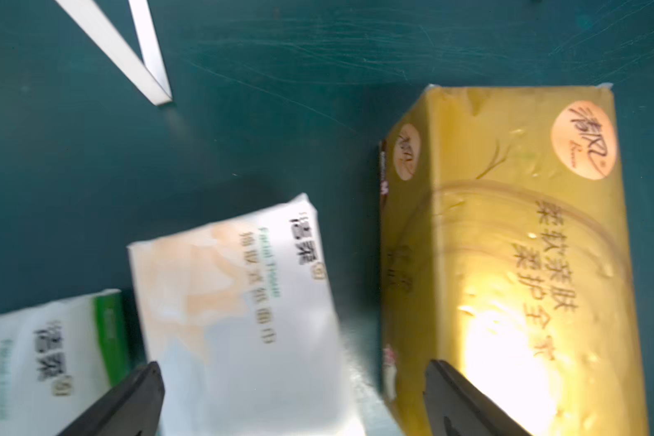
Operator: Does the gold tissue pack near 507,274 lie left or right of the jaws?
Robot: right
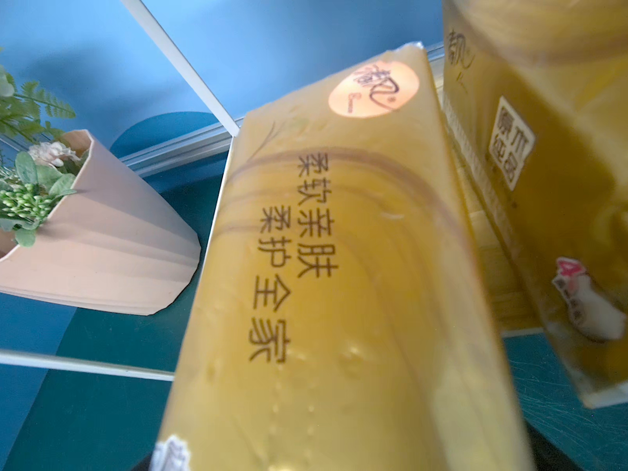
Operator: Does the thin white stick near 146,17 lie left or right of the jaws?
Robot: left
